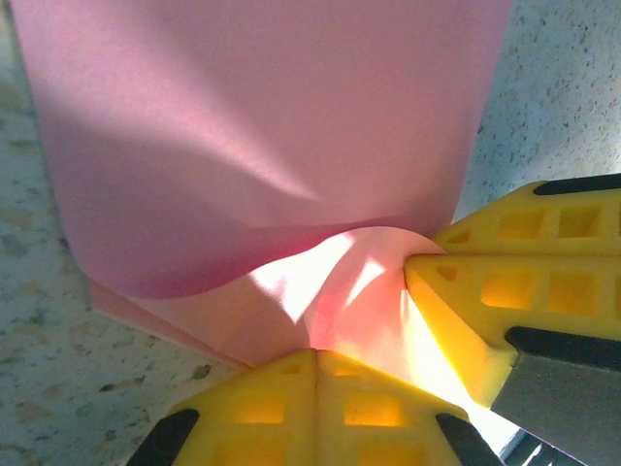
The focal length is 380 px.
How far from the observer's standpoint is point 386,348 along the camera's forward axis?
110 mm

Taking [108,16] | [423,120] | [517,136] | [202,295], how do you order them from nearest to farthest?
1. [108,16]
2. [202,295]
3. [423,120]
4. [517,136]

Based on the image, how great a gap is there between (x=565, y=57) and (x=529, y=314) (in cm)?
10.3

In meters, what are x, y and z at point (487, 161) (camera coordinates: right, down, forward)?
(0.056, -0.022, 0.118)

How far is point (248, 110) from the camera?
63mm

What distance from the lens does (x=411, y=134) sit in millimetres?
91

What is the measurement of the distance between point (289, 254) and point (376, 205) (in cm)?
2.6

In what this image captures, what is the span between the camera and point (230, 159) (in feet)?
0.21

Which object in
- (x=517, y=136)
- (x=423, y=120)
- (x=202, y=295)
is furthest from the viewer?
(x=517, y=136)

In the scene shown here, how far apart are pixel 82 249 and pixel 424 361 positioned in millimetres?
109

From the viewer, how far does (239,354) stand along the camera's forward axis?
0.258 feet

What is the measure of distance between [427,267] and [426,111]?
3.9cm

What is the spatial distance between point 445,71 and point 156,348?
88mm

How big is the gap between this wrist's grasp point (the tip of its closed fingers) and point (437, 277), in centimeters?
3.8

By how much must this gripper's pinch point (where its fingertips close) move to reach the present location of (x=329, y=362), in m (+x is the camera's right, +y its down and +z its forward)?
(0.003, -0.006, -0.012)

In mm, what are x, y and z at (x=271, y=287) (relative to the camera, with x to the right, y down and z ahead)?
(-8, 11, 78)

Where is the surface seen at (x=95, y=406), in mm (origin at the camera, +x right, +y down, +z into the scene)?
(-36, 29, 63)

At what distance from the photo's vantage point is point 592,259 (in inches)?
3.03

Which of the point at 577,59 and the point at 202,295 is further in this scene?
the point at 577,59

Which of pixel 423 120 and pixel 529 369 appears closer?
pixel 529 369

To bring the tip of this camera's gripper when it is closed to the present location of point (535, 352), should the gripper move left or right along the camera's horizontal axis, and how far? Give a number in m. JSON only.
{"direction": "right", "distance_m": 0.040}

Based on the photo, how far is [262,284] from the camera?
7.6cm

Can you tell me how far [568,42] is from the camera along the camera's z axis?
0.415 feet

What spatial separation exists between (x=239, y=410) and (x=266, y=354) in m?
0.02

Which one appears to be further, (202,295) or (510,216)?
(510,216)

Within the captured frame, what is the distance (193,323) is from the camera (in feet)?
0.23

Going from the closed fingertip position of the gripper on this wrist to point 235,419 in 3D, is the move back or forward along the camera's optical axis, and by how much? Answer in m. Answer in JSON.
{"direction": "back", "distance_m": 0.028}
